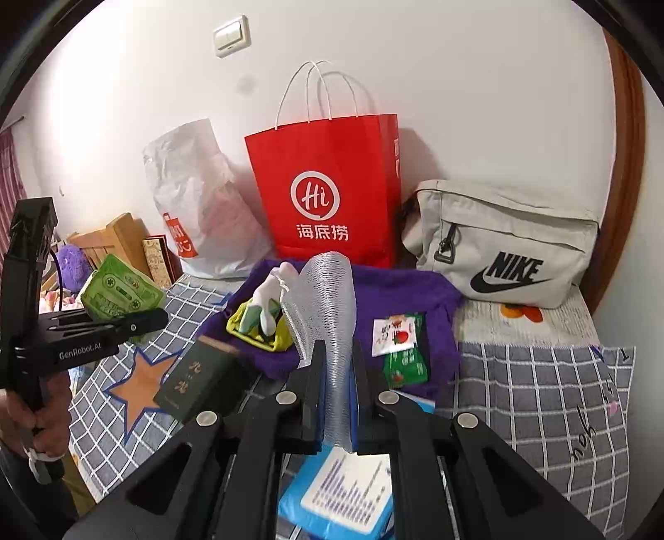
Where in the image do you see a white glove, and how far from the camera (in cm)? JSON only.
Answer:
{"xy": [269, 290], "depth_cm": 32.6}

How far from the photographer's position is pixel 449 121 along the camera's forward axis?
0.348 m

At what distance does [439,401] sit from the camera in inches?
10.42

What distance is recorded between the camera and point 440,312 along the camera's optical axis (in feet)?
1.097

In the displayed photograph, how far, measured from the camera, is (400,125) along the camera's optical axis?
382 mm

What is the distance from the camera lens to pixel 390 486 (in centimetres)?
15.7

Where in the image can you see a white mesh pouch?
(328, 299)

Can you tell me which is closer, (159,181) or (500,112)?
(500,112)

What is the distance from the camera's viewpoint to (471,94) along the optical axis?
30.1 centimetres

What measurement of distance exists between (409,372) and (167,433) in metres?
0.340

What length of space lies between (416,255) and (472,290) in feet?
0.372

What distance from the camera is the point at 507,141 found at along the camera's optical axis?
0.328 meters

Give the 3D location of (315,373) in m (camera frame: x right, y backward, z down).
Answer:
(-0.008, -0.087, 0.032)

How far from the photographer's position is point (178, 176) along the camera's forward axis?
352 mm

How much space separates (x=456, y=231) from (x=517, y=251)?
0.100m

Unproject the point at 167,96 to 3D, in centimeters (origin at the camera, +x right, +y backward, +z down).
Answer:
(-45.4, -42.8, -49.5)

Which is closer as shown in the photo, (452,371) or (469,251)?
(452,371)

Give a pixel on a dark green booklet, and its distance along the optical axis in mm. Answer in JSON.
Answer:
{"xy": [199, 381], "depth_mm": 253}

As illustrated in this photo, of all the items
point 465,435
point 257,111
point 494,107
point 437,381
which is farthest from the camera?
point 257,111

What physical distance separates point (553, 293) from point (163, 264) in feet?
3.625
